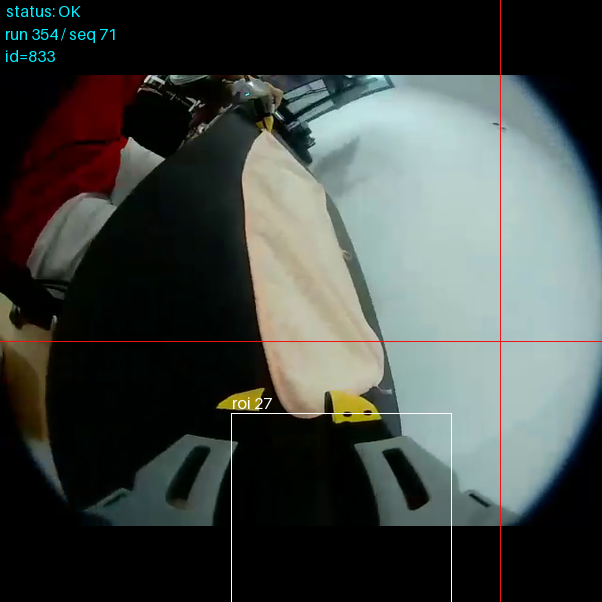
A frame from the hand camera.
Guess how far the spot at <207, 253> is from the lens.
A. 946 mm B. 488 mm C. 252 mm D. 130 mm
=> D
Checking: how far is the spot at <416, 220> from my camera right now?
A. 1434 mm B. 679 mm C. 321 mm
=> B
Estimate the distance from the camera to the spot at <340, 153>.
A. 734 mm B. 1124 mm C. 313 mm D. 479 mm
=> B
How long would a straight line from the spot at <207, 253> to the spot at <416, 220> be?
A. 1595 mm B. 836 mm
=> B
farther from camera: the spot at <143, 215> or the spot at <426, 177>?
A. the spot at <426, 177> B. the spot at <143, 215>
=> A
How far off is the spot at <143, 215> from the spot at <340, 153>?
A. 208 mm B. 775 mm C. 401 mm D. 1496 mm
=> D
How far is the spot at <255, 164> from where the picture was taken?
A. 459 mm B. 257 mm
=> B
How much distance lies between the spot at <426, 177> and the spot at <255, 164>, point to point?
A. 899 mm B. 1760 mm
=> A
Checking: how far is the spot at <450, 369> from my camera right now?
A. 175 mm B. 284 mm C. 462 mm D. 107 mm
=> C
